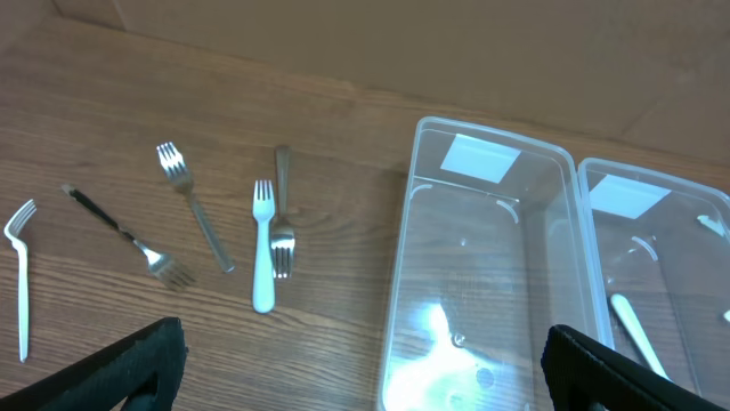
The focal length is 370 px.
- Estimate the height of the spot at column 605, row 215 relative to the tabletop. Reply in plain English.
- Its height is 0.018 m.
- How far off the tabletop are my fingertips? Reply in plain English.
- The drop is 0.290 m.
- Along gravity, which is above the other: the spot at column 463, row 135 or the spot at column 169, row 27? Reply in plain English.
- It's the spot at column 463, row 135.
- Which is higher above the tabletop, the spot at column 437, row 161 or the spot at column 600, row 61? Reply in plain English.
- The spot at column 600, row 61 is higher.
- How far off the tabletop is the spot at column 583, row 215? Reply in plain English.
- It's 0.097 m up.
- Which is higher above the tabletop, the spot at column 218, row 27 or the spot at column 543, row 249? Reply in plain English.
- The spot at column 218, row 27 is higher.
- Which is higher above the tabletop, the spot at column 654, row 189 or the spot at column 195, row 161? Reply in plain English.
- The spot at column 654, row 189 is higher.
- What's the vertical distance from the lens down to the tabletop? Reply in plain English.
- The camera is at 0.388 m.
